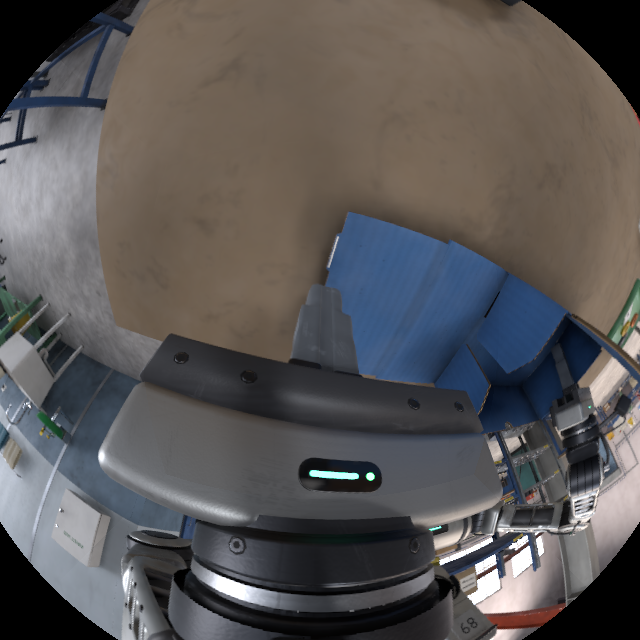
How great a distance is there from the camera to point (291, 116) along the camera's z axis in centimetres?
11.7

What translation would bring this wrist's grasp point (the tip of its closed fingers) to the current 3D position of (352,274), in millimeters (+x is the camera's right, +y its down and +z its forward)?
(22, -19, 10)

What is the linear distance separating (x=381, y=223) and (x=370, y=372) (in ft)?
0.483

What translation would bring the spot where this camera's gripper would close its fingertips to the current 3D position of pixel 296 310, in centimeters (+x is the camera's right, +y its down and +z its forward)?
(-2.4, 0.5, 5.9)

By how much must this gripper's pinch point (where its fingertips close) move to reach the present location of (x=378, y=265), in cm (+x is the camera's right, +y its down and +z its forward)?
(4.1, -2.5, 0.7)

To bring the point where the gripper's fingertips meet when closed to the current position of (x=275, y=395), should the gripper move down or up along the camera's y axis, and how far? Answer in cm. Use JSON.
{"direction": "down", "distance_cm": 3.4}

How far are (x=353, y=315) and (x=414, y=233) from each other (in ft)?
0.264

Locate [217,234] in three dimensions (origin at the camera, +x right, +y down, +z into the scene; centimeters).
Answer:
(-8.6, -7.2, 16.9)

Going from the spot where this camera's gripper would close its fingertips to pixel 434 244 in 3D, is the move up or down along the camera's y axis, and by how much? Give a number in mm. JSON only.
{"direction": "up", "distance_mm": 42}

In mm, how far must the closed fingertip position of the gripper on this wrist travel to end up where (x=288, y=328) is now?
82

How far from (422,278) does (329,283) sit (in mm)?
74

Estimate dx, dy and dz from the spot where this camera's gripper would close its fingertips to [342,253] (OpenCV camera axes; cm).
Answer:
(1.4, -3.2, 0.1)

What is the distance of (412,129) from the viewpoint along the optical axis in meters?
0.118

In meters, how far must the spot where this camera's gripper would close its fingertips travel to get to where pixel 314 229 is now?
0.059

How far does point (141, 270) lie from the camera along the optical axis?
0.185 meters

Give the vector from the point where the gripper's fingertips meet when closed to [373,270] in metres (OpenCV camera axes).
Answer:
(0.037, -0.022, 0.009)

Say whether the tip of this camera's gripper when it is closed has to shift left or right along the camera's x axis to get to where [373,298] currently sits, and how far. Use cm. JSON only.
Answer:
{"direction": "right", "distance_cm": 4.0}

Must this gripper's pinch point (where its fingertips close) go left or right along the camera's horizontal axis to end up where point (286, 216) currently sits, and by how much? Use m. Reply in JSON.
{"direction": "left", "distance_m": 0.028}

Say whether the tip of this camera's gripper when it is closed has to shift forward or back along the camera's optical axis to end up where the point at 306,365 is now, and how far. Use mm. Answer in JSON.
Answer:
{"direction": "back", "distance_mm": 72}

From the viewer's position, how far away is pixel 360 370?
224 mm
